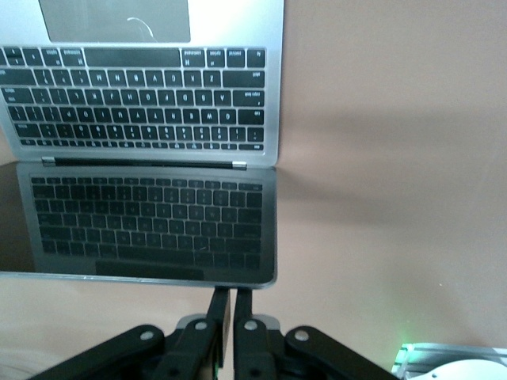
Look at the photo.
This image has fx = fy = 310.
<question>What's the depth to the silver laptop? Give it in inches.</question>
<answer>13.0 inches</answer>
